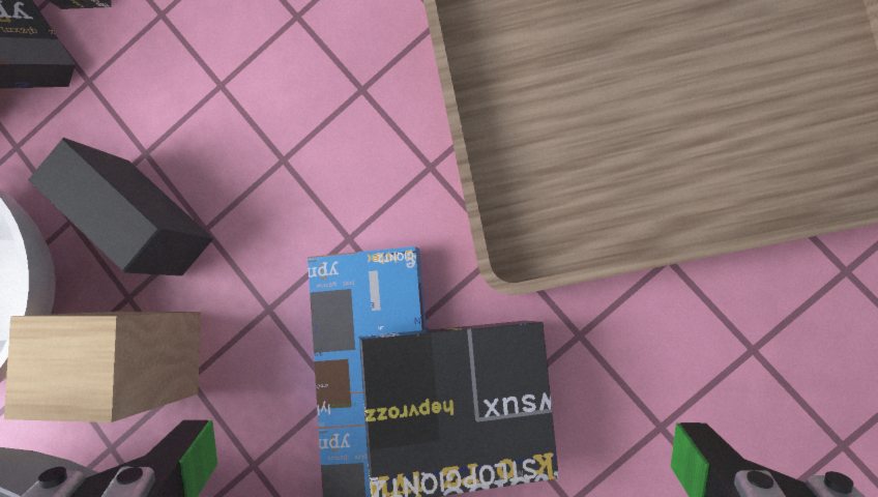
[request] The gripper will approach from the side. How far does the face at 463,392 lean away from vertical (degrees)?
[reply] 73°.
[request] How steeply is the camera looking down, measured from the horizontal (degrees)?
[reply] 82°.
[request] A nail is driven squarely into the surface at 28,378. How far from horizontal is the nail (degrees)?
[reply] 90°.
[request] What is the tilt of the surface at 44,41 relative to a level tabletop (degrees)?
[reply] 56°.
